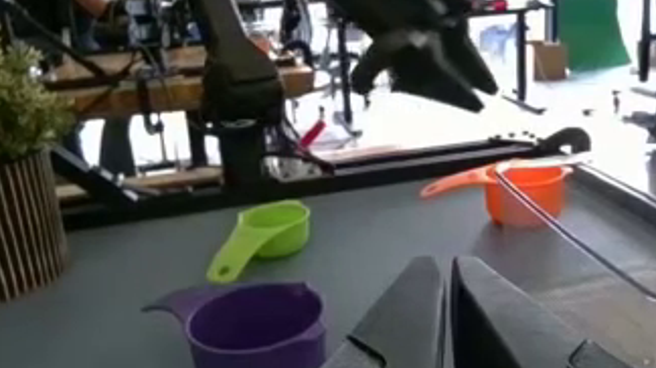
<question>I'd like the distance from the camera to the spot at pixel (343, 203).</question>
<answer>About 0.718 metres</answer>
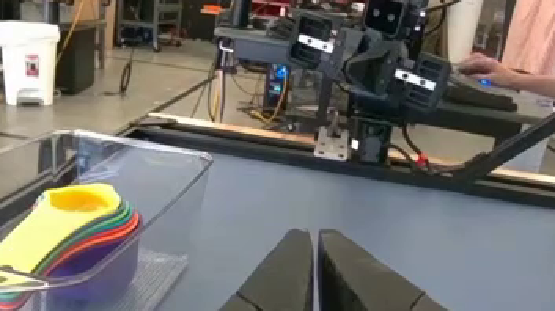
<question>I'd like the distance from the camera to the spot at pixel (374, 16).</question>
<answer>About 0.593 metres</answer>
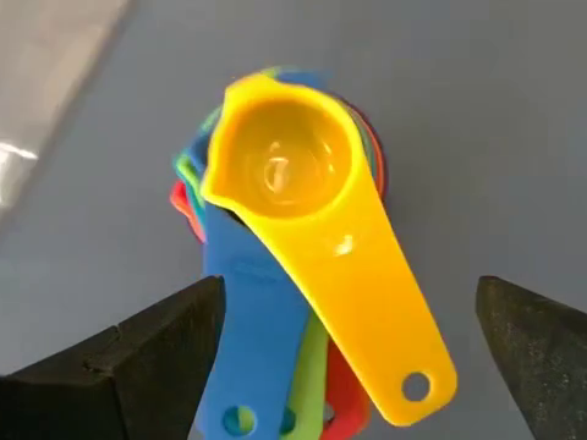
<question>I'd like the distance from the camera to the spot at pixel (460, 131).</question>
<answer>About 0.208 metres</answer>
